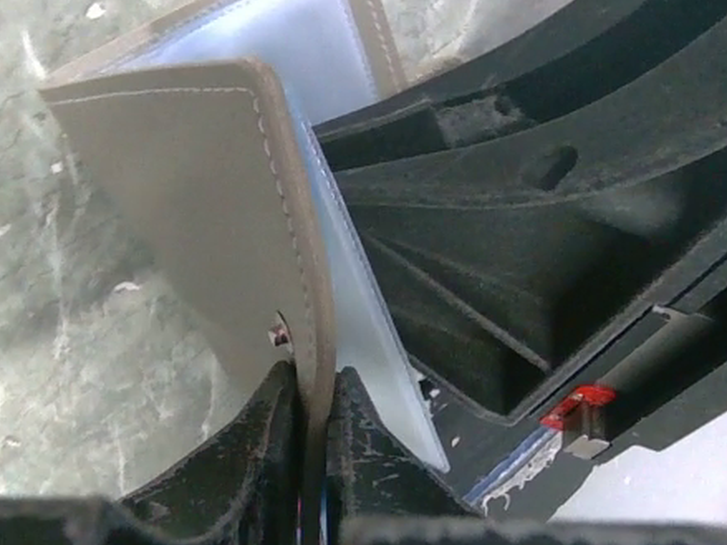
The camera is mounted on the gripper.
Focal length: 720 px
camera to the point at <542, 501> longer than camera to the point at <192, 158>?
yes

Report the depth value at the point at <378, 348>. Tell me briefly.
The point at <378, 348> has a depth from the camera of 13.4 centimeters.

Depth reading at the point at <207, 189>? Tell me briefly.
From the lens, the point at <207, 189> is about 12.5 centimeters away.

